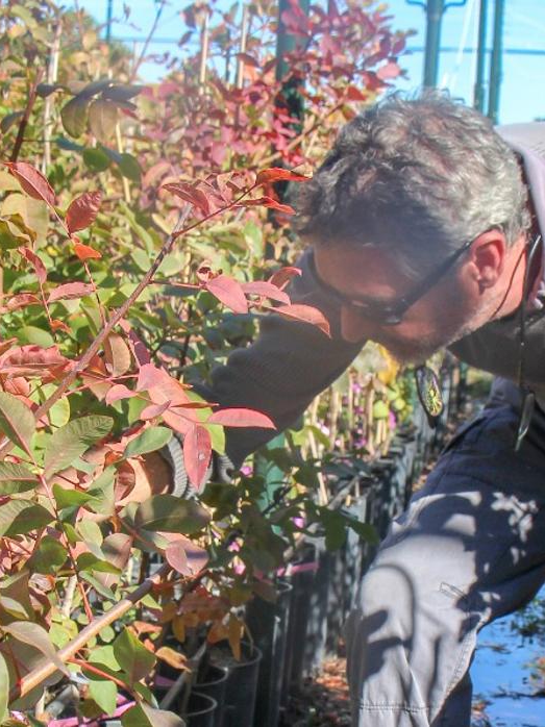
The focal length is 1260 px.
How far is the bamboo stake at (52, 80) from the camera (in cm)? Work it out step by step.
Edges: (58, 18), (44, 175)
Physical size ≈ 30.5 cm
Apparent size = √((58 - 44)² + (175 - 18)²) = 158 px
Distance from the camera = focal length · physical size / apparent size = 1260 · 30.5 / 158 = 243.2 cm
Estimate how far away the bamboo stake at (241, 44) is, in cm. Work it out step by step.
Edges: (244, 0), (238, 87)
Physical size ≈ 22.5 cm
Apparent size = √((244 - 238)² + (87 - 0)²) = 87 px
Distance from the camera = focal length · physical size / apparent size = 1260 · 22.5 / 87 = 325.9 cm
